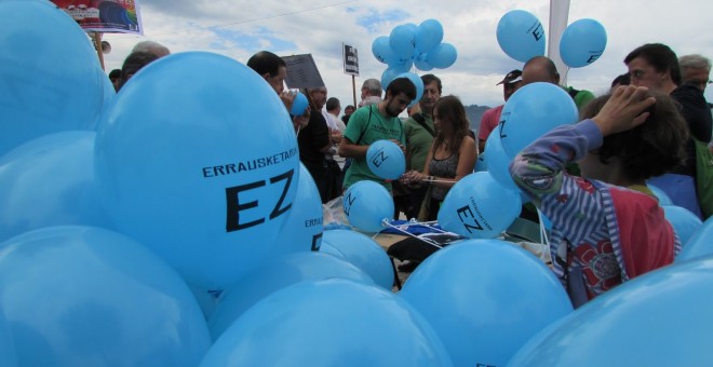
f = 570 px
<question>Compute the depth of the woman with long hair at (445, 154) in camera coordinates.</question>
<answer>The camera is 126.0 inches from the woman with long hair at (445, 154).</answer>
